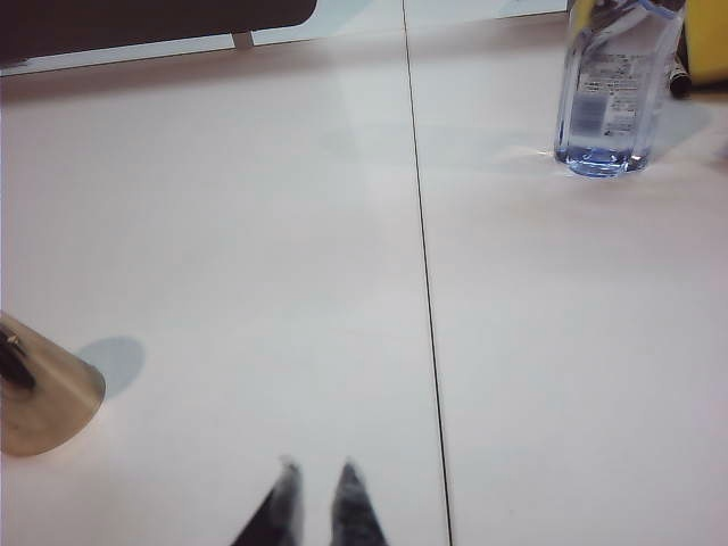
Q1. From the camera's point of view, is the spot at x=92, y=138 more than 80 cm away? Format: JSON
A1. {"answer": false}

Q2. Depth reading at the spot at x=498, y=294 in cm? No need to be exact. Format: JSON
A2. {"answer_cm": 28}

Q3. The spot at x=361, y=378 and the spot at x=92, y=138: distance in cm? No need to be exact. Format: JSON
A3. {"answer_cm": 40}

Q4. In the actual world, the spot at x=549, y=19 is how far from the spot at x=90, y=73 in cm? No need to be exact. Format: JSON
A4. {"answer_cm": 56}

